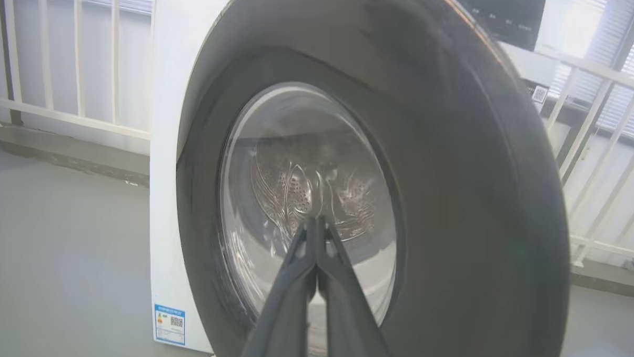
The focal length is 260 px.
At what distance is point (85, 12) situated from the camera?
1.015 metres

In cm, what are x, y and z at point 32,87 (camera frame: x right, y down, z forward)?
(-124.4, -40.0, 110.7)

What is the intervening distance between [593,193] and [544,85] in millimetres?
1351

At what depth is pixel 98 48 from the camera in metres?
1.067

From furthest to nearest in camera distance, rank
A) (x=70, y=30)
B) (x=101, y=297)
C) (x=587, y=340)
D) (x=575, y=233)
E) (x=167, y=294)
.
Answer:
(x=575, y=233) → (x=70, y=30) → (x=587, y=340) → (x=101, y=297) → (x=167, y=294)

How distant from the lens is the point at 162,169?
0.436 meters

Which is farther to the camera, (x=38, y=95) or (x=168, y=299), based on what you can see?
(x=38, y=95)

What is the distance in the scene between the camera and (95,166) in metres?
1.149

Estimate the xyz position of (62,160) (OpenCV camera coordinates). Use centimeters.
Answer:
(-112.9, -8.1, 114.8)

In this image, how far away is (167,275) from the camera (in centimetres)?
49.9

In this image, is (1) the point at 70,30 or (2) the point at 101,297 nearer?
(2) the point at 101,297

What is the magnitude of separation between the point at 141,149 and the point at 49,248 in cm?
66.7

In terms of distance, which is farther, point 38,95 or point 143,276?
point 38,95

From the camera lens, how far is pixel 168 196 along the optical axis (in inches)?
17.61

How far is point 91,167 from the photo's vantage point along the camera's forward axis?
1154mm

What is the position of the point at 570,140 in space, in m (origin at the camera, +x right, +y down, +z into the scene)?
(1.157, -0.174, 1.136)

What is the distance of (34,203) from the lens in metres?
0.909

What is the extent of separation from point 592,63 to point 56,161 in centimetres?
231.8

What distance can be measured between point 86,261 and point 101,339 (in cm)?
29.0

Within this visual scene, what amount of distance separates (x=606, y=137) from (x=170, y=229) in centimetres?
173.4

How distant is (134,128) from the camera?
1.192 m

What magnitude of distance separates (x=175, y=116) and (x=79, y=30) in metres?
1.105

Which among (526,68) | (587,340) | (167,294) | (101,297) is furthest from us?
(587,340)
